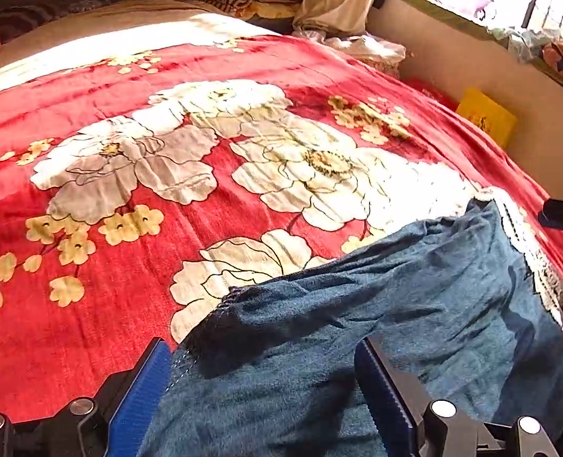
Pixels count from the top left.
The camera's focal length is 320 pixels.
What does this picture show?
A robot gripper's two jaws are over a crumpled blue garment with pale lacy trim, lying on a red cloth printed with large cream flowers.
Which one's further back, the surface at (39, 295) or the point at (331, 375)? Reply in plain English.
The surface at (39, 295) is the more distant one.
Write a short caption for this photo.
A blue garment lies on a red floral cloth in front of a gripper.
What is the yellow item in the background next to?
The wall
